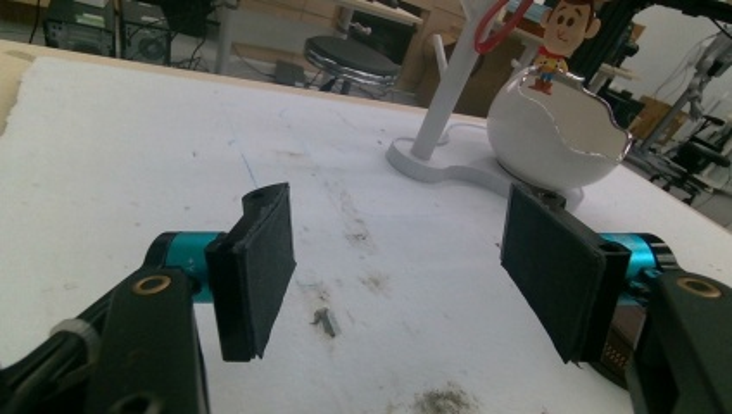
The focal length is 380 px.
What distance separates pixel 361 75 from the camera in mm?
1113

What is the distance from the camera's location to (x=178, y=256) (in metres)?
0.073

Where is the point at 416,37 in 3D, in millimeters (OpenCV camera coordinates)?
(360, -1211, 2656)

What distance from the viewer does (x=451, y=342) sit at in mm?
198

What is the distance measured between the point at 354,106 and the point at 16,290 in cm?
36.2

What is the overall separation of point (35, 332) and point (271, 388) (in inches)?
3.47

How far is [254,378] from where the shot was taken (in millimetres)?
148

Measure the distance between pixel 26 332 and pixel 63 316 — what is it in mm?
11

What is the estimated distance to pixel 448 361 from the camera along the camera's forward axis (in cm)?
18.7

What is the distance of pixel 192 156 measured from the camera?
10.06 inches

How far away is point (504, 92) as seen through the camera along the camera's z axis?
1.234ft

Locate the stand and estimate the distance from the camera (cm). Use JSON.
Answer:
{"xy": [449, 163], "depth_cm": 36.2}

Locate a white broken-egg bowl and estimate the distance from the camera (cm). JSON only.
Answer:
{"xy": [553, 137], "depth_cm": 33.2}

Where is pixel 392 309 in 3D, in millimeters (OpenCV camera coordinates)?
(14, 55, 203)

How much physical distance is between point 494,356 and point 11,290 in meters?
0.219

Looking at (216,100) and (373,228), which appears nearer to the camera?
(373,228)

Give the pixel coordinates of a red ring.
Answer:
(491, 30)

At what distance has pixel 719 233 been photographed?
548 mm

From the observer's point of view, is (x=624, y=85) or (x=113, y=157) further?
(x=624, y=85)

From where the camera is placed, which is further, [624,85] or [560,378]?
[624,85]
